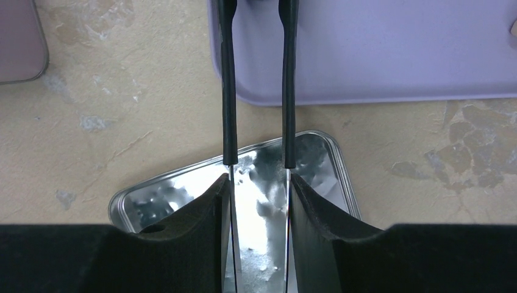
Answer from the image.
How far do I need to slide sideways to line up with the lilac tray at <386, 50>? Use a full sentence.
The lateral move that lines the hand up with the lilac tray at <386, 50> is 8.8 centimeters right.
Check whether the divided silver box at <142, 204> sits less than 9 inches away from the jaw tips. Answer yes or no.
yes
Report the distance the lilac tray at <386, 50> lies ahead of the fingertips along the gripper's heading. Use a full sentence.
Counting only the direction the gripper points, the lilac tray at <386, 50> is ahead of the jaw tips by 8.8 centimeters.
